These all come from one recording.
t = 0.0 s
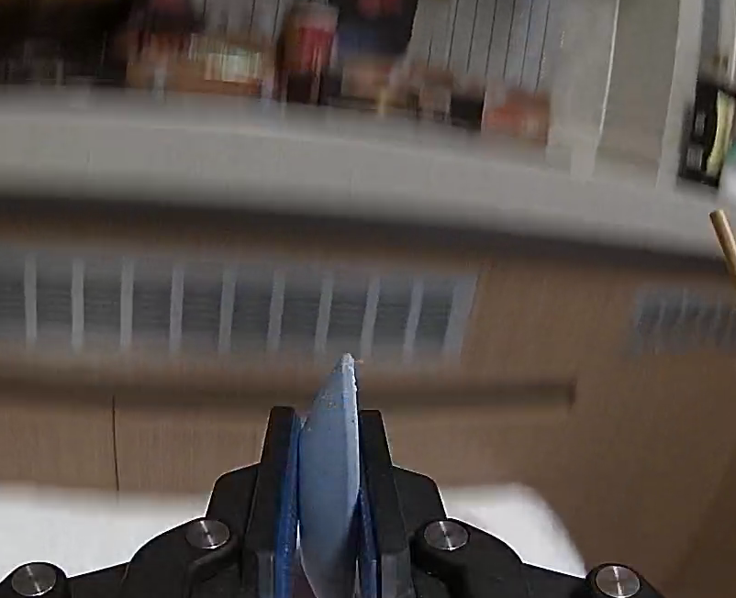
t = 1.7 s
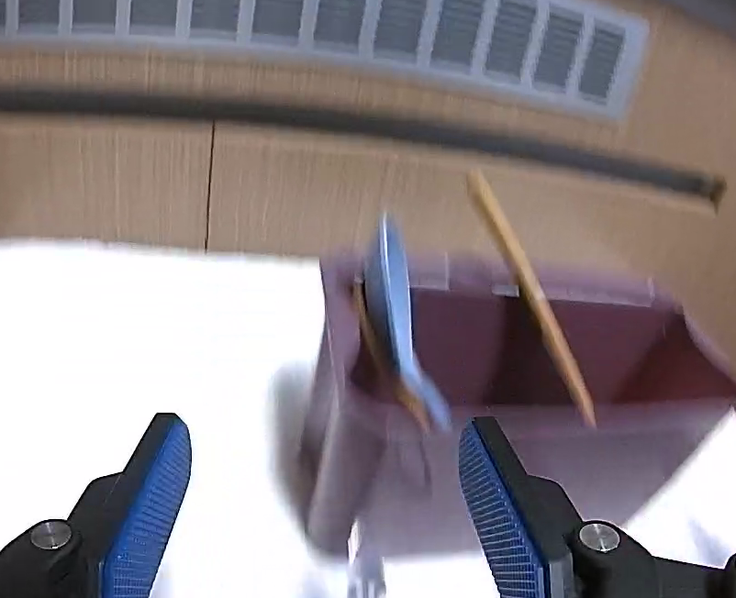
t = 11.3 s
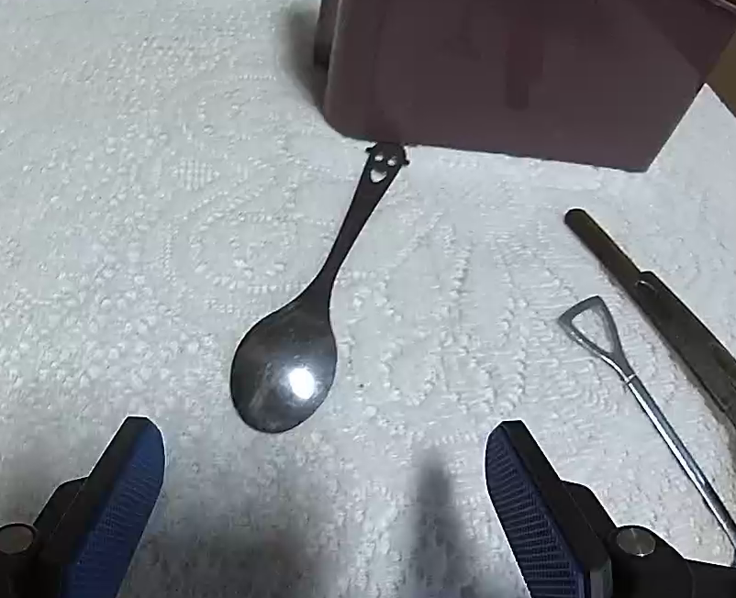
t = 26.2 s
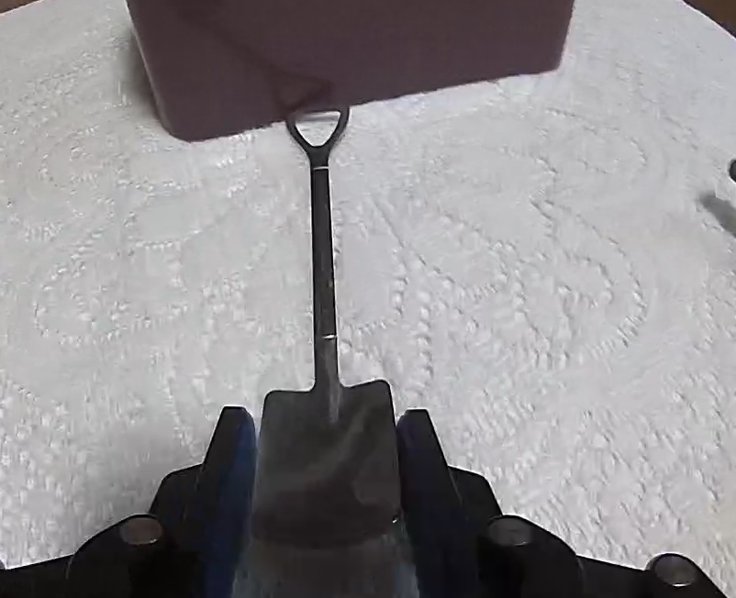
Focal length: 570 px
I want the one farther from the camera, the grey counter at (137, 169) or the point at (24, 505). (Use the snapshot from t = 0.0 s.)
point at (24, 505)

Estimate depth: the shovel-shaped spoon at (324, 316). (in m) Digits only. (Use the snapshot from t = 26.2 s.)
0.152

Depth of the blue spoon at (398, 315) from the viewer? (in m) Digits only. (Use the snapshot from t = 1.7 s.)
0.203

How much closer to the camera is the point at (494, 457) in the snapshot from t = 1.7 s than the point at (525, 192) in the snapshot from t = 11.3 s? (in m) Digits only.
0.135

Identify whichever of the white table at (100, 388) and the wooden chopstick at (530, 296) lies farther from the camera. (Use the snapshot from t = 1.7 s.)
white table

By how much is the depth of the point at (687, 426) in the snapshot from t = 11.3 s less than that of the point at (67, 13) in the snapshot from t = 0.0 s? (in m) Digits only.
0.275

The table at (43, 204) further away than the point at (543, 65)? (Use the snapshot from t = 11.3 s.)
no

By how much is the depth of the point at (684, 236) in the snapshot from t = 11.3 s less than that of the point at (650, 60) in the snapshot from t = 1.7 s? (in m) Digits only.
0.110

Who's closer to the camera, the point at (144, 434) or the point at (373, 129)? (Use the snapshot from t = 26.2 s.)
point at (144, 434)

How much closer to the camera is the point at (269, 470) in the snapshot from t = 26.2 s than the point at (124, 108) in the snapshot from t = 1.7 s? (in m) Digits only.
0.208

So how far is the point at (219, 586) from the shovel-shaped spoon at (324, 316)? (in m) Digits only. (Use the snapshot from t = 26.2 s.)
0.088

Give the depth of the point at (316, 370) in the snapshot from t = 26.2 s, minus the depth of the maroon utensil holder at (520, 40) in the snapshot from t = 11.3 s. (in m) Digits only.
-0.056

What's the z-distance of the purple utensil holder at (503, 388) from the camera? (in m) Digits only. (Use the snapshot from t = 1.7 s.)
0.267

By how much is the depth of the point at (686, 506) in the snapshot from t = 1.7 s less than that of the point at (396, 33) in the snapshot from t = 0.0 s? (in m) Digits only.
0.630

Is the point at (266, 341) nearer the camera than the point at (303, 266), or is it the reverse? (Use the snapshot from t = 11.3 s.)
point at (266, 341)

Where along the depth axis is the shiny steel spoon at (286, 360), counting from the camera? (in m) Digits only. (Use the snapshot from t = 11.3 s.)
0.155

